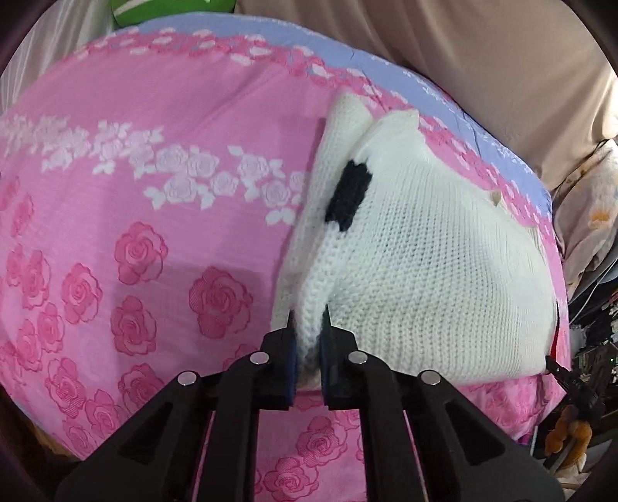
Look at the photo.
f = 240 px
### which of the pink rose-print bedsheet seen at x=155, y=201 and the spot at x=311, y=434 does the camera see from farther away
the pink rose-print bedsheet seen at x=155, y=201

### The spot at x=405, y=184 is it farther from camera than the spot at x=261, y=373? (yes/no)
yes

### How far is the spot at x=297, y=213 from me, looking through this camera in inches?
6.1 inches

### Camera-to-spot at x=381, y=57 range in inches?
17.8 inches

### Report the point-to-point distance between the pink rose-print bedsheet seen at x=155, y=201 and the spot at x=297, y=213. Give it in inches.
3.7 inches

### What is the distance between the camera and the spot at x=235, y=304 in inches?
4.7 inches

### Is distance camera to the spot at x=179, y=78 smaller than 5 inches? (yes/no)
no

